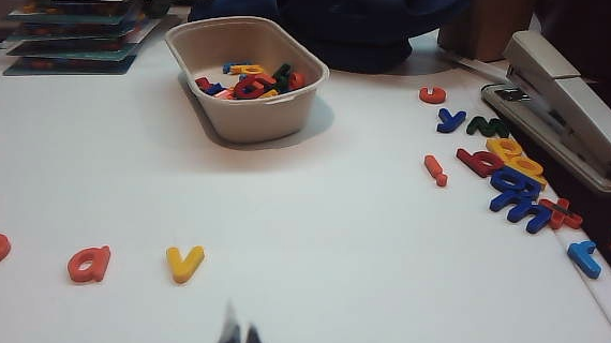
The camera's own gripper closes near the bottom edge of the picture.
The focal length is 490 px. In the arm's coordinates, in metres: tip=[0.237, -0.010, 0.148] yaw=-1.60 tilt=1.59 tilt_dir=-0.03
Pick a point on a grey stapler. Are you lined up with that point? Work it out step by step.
Grey stapler: pixel (546, 100)
Spot straight below the gripper: below the image
Gap right in the image ≈ 0.211 m
Gap up in the image ≈ 0.301 m
Image right, in the arm's axes = (cos(yaw), sin(yaw)) = (cos(-1.60), sin(-1.60)) = (-0.029, -1.000)
Image up, in the arm's axes = (-sin(yaw), cos(yaw)) = (1.000, -0.029)
Move = gap right * image right + gap up * image up = 0.211 * (-0.029, -1.000) + 0.301 * (1.000, -0.029) = (0.295, -0.220) m
New position = tip + move = (0.237, -0.010) + (0.295, -0.220) = (0.532, -0.230) m
Distance to move = sqrt(0.295^2 + (-0.220)^2) = 0.368 m
Lined up (within 0.02 m)? 0.368 >= 0.02, so no
